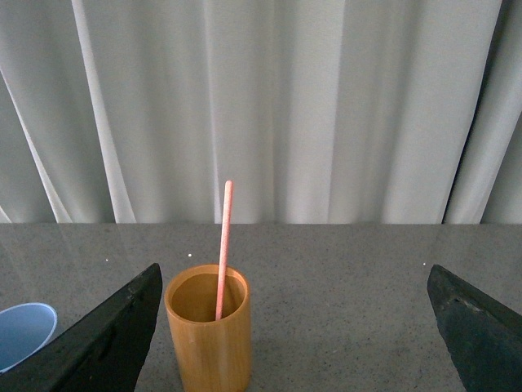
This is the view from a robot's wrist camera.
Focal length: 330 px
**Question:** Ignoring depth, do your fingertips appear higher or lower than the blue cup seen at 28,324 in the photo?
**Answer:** higher

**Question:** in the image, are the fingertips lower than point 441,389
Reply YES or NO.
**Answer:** NO

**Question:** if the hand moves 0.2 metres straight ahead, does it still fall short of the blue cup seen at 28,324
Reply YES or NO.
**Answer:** NO

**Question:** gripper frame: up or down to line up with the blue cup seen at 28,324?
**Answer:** down

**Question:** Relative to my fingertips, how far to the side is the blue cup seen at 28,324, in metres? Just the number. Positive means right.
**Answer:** -0.248

